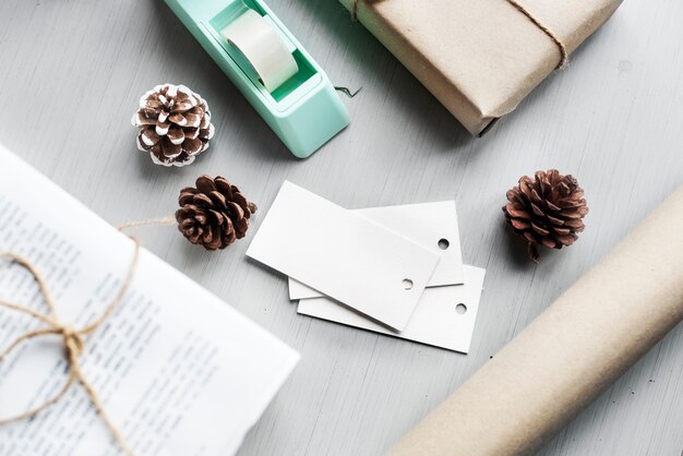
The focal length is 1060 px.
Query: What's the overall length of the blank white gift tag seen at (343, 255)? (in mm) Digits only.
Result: 91
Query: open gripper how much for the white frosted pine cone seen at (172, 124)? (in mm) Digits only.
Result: 43
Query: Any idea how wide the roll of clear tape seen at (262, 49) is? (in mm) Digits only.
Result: 20
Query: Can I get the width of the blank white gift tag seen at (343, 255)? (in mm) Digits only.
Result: 44
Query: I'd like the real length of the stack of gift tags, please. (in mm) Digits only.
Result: 122
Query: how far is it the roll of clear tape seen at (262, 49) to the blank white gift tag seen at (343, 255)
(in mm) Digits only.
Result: 115
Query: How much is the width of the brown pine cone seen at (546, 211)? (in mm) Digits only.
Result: 42
